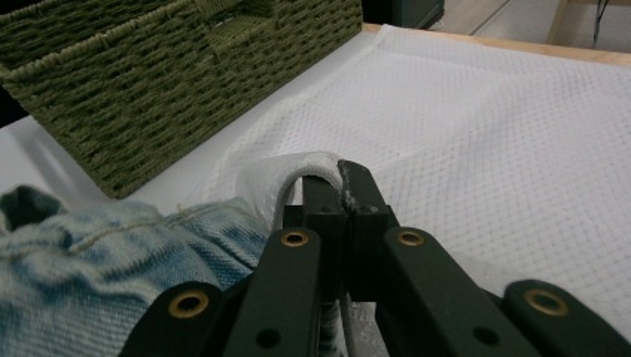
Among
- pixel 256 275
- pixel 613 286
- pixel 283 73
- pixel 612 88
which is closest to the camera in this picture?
pixel 256 275

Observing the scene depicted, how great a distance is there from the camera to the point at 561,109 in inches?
10.18

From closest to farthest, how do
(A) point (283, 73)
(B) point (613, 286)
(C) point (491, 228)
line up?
(B) point (613, 286), (C) point (491, 228), (A) point (283, 73)

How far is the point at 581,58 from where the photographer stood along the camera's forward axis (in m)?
0.317

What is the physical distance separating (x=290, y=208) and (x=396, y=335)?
45mm

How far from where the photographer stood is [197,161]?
1.010ft

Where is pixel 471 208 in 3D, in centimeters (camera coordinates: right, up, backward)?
(10.1, -2.0, -20.9)

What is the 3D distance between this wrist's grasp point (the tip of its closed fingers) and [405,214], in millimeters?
117

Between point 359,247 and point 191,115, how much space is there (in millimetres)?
268

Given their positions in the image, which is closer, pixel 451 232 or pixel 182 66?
pixel 451 232

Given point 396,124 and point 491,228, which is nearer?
point 491,228

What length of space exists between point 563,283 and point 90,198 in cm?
36.4

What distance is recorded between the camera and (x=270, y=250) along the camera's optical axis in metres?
0.069

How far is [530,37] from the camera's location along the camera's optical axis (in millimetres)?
1573

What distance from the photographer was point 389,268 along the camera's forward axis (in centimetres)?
7.1

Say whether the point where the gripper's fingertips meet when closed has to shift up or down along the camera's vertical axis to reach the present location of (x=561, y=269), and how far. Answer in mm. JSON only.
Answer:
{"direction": "down", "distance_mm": 42}

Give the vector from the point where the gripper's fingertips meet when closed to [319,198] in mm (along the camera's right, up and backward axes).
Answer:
(-8, 1, 23)

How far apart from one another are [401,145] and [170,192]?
203 mm

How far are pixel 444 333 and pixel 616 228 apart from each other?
0.200 meters

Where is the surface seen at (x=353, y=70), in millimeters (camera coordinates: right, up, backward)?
(44, 124, -372)

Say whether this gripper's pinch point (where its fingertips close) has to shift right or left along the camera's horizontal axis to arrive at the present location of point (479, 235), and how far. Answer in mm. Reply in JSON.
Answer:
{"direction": "right", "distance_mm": 91}

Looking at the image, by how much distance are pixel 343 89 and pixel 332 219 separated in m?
0.285

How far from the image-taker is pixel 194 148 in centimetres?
32.1

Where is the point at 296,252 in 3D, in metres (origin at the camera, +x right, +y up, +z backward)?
(-0.004, -0.016, -0.069)

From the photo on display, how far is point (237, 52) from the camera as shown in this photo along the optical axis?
0.316 meters

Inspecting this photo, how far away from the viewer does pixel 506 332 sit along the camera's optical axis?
1.90 inches

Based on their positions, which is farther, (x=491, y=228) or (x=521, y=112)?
(x=521, y=112)
